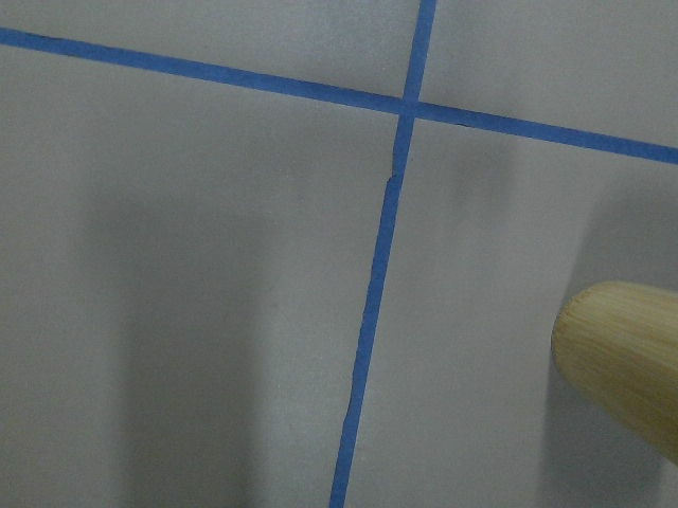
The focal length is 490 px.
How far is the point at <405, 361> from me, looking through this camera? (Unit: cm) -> Approximately 32.6 centimetres.
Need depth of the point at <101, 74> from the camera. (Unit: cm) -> Approximately 30.3 centimetres.
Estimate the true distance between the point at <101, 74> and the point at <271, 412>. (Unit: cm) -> Approximately 24.1 centimetres.
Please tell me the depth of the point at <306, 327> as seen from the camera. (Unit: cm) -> Approximately 32.2 centimetres.
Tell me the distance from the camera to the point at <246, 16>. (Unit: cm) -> Approximately 30.2 centimetres.
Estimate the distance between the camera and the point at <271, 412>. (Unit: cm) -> Approximately 32.7 centimetres.
